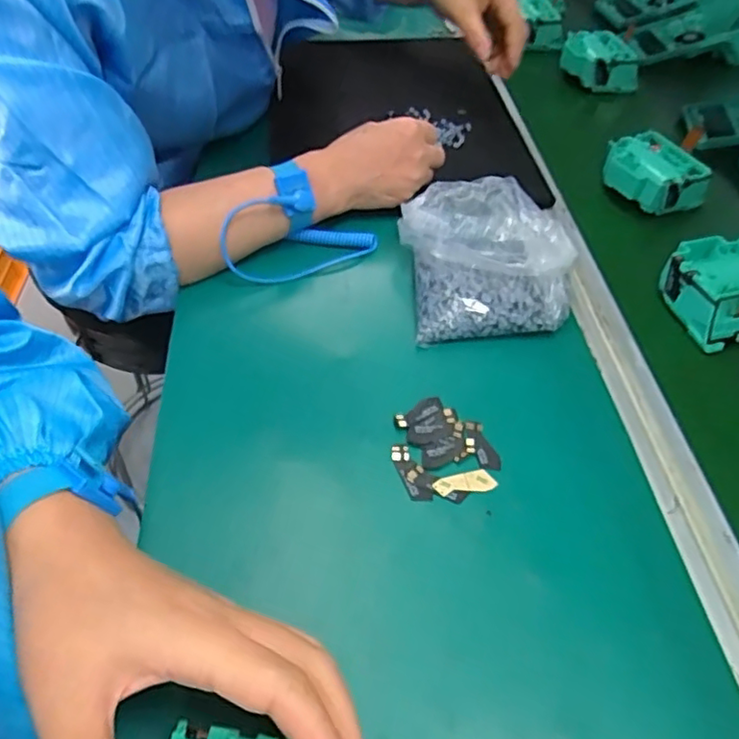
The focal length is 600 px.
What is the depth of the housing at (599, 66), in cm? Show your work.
Edges: (559, 62), (639, 62)
True size ≈ 9.4 cm
Size in the image = 639 - 559 = 80 px
Depth = focal length · true size / size in the image = 600 · 9.4 / 80 = 70.5 cm
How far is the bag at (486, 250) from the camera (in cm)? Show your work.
Edges: (403, 245), (574, 246)
True size ≈ 12.9 cm
Size in the image = √((574 - 403)² + (246 - 245)²) = 171 px
Depth = focal length · true size / size in the image = 600 · 12.9 / 171 = 45.3 cm
